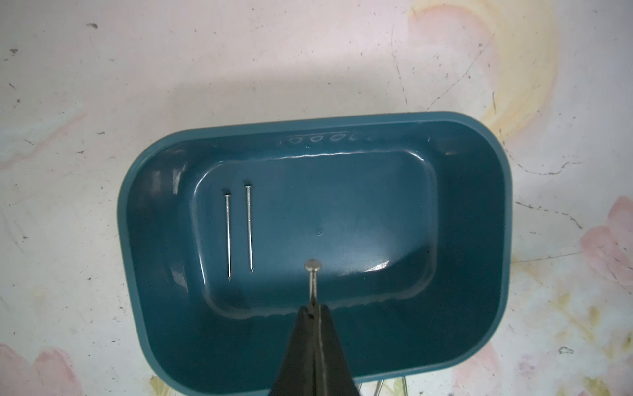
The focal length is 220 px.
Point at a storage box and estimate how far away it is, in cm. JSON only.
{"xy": [469, 240], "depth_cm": 17.7}
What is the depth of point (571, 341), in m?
0.24
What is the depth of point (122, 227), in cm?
12.8
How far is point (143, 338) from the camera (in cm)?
13.7
